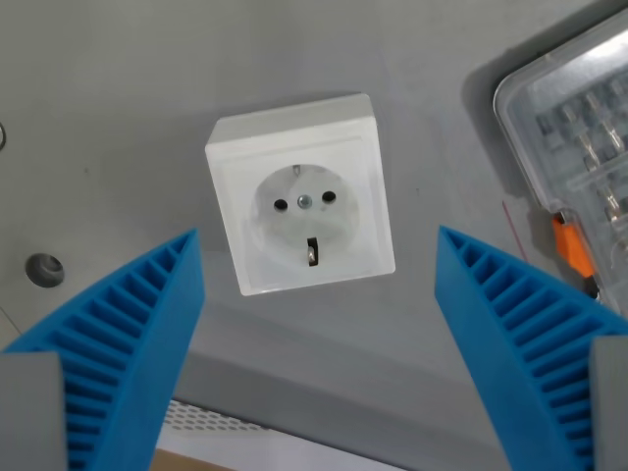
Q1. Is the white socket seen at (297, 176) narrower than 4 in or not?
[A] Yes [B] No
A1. A

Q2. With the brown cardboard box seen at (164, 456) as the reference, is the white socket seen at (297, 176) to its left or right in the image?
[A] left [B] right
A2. B

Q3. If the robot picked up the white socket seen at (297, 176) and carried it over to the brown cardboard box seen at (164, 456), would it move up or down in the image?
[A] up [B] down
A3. B

